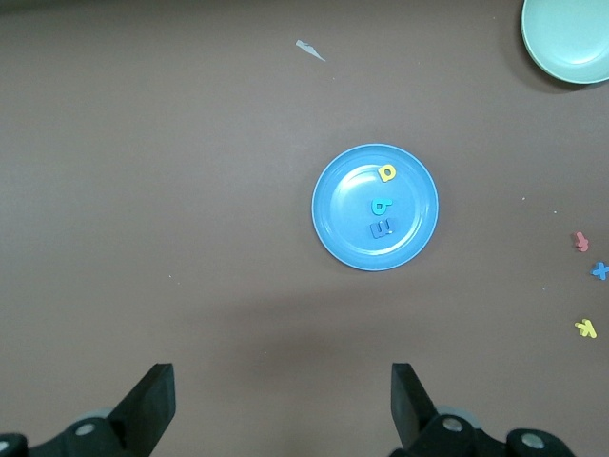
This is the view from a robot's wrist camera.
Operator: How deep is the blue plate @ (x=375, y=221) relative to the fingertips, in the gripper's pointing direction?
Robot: 16.9 inches
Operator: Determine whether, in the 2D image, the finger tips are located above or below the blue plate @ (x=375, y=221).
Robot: below
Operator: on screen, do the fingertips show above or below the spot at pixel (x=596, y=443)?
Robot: above
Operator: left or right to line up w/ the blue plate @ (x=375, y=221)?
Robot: right
